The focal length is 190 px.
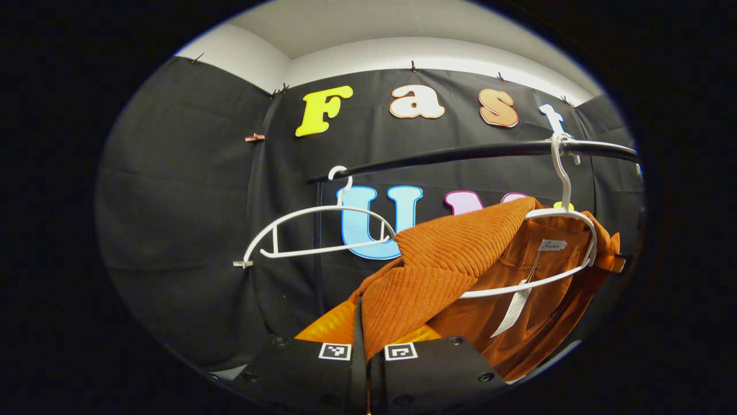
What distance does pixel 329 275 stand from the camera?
0.723 meters

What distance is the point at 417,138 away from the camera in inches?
25.55

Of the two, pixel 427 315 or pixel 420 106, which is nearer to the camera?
pixel 427 315

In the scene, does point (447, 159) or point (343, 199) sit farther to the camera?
point (343, 199)

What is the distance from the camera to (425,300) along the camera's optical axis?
9.5 centimetres

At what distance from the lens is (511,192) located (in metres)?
0.540

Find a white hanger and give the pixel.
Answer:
(566, 200)

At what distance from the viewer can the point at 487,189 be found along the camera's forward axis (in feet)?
1.869

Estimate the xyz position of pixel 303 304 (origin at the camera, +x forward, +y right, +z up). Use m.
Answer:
(0.778, -0.326, -0.544)

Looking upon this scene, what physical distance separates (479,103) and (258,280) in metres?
1.475

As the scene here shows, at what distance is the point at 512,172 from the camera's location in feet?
1.763

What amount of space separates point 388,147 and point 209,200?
826 millimetres

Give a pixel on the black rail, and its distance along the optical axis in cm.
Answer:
(460, 154), 18.9 cm

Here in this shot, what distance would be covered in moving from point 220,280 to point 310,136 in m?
0.900

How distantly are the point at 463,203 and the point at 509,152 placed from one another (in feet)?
1.560

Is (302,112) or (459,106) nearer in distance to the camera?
(459,106)

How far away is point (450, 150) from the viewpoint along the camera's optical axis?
19.6 cm

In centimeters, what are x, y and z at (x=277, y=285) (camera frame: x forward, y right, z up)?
(80.1, -47.3, -44.3)

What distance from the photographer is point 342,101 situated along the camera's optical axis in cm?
73.3
